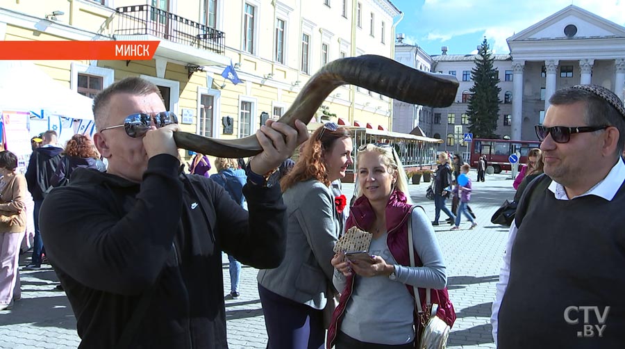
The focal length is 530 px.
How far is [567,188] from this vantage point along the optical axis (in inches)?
89.7

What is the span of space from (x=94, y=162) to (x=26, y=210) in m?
1.23

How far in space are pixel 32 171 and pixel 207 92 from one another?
12.9 metres

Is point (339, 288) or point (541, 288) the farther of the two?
point (339, 288)

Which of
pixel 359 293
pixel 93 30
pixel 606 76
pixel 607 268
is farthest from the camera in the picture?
pixel 606 76

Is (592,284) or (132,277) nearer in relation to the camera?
(132,277)

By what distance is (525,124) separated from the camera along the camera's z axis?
250 ft

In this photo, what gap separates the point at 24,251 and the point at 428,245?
7.65 m

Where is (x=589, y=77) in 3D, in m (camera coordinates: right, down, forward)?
(36.64, -12.83, 69.75)

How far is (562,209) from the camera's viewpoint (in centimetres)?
221

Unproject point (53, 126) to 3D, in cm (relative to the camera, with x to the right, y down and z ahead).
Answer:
(-490, -90, 996)

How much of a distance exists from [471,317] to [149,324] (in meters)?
5.10

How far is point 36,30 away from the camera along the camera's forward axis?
1328cm

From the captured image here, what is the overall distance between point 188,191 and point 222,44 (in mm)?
19112

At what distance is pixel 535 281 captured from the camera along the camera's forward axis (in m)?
2.20

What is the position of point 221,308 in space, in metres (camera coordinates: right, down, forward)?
(-0.33, 0.49, 1.93)

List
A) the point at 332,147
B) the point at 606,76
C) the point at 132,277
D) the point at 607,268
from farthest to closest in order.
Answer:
the point at 606,76 → the point at 332,147 → the point at 607,268 → the point at 132,277

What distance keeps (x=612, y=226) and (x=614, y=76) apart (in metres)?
79.5

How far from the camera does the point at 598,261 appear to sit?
2025 mm

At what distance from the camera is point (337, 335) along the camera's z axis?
2947 mm

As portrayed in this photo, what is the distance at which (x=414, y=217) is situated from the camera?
289cm

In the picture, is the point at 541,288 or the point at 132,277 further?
the point at 541,288

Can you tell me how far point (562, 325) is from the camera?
2098 millimetres
